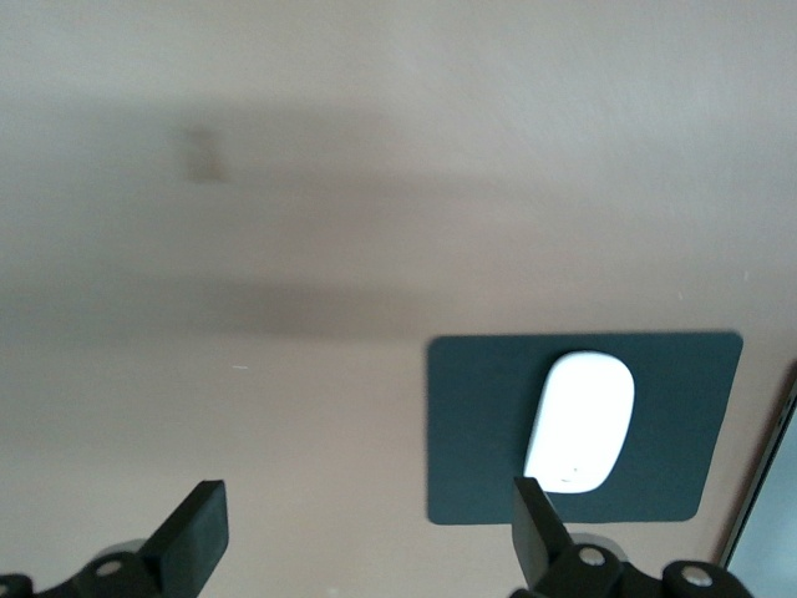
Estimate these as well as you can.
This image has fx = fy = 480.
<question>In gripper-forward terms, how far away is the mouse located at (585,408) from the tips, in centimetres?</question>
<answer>14.9 cm.</answer>
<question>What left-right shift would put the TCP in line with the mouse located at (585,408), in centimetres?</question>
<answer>13.0 cm to the right.</answer>
